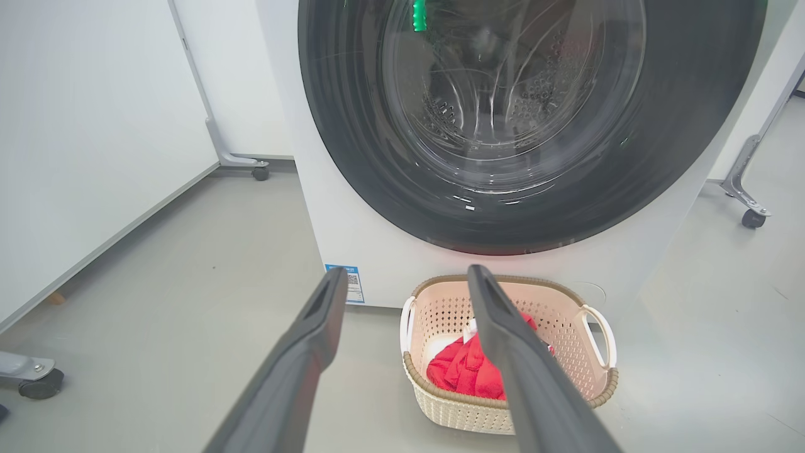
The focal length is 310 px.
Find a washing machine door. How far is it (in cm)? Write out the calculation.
Location: (678, 126)
Endpoints: (316, 127), (719, 127)
Size in the image = 719 − 316 = 403 px
Physical size ≈ 42.1 cm
Depth = focal length × physical size ÷ size in the image = 310 × 42.1 ÷ 403 = 32.4 cm
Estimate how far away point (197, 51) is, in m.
0.849
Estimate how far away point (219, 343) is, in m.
0.560
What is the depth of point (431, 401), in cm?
34.7
